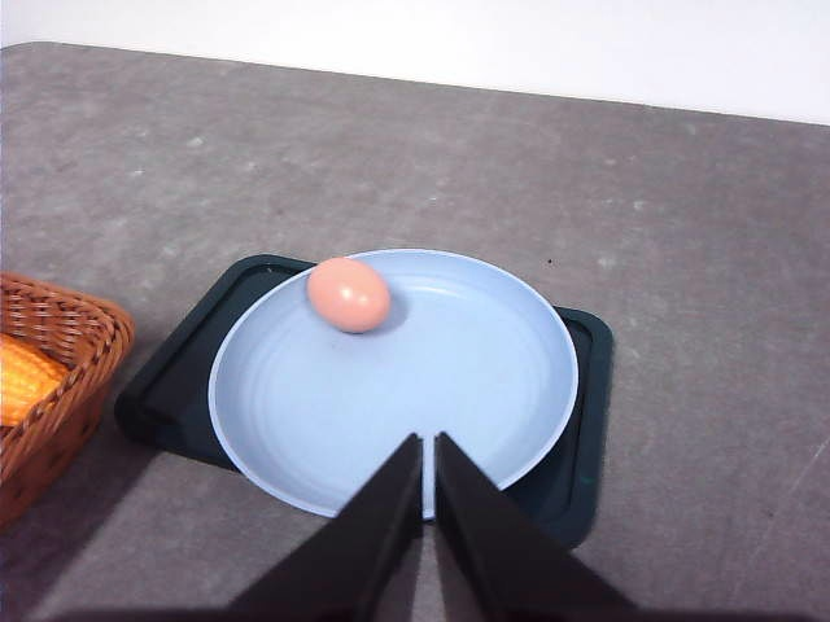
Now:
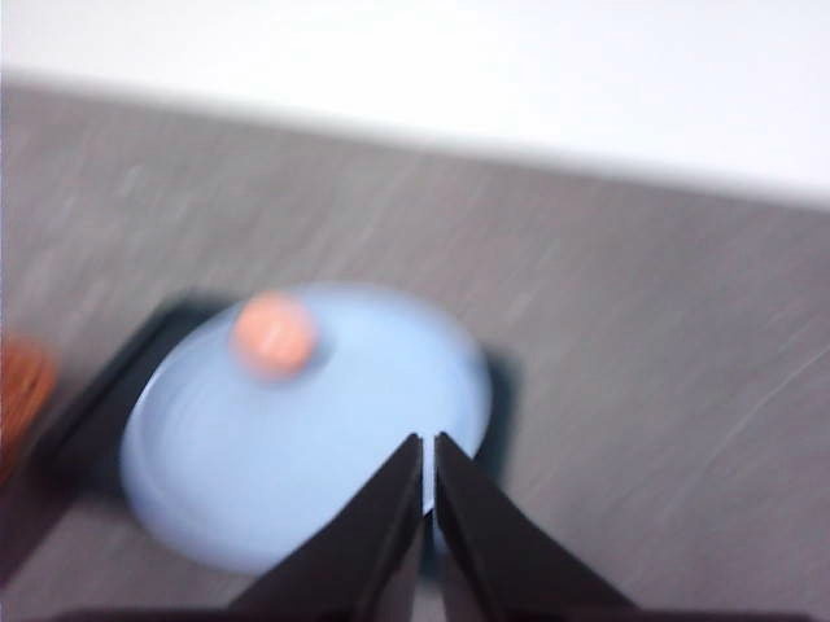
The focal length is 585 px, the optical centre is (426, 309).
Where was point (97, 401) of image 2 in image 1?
[173, 363]
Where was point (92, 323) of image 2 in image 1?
[165, 287]
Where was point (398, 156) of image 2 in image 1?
[466, 108]
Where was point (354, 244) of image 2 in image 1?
[424, 200]
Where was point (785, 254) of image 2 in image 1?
out of view
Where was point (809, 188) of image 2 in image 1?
out of view
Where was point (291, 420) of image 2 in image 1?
[369, 381]
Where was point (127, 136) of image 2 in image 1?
[191, 104]
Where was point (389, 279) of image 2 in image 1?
[464, 234]
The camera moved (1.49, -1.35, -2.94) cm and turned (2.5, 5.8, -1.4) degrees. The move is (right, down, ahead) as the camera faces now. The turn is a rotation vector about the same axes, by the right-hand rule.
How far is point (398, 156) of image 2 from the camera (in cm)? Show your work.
Match in image 1: (466, 108)
Lens distortion: small
Corrected for the turn = (466, 108) rotated by (-2.5, -5.8, 1.4) degrees = (411, 137)
Parallax in y = 137 - 156 = -19 px
Pixels from centre = 137 - 309 = -172 px
Depth = (focal length * move down - pixels from centre * move ahead) / parallax = (585 * (-1.35) - (-172) * (-2.94)) / (-19) = (-789.75 - 505.68) / (-19) = -1295.43 / (-19) = 68.2 cm
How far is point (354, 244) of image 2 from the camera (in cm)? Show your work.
Match in image 1: (424, 200)
Lens distortion: small
Corrected for the turn = (424, 200) rotated by (-2.5, -5.8, 1.4) degrees = (367, 225)
Parallax in y = 225 - 244 = -19 px
Pixels from centre = 225 - 309 = -84 px
Depth = (focal length * move down - pixels from centre * move ahead) / parallax = (585 * (-1.35) - (-84) * (-2.94)) / (-19) = (-789.75 - 246.96) / (-19) = -1036.71 / (-19) = 54.6 cm
